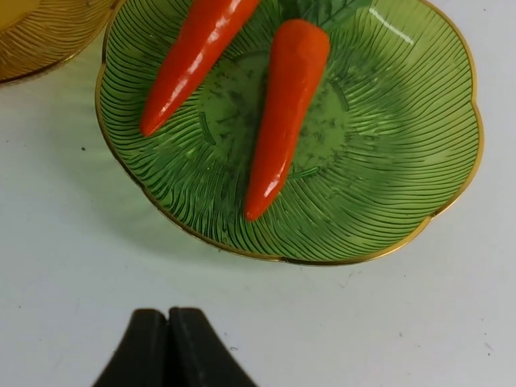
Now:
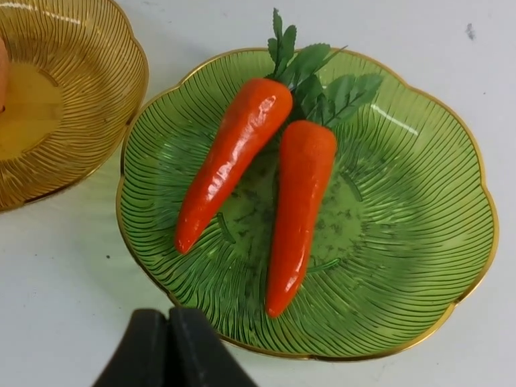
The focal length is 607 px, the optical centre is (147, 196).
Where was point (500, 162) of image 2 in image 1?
[491, 81]
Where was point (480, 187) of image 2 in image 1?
[469, 103]
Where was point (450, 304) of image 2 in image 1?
[425, 218]
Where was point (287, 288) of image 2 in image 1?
[266, 193]
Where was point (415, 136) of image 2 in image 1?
[411, 46]
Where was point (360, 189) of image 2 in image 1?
[348, 99]
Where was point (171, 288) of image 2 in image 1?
[147, 183]
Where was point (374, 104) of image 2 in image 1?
[372, 8]
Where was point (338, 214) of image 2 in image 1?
[323, 122]
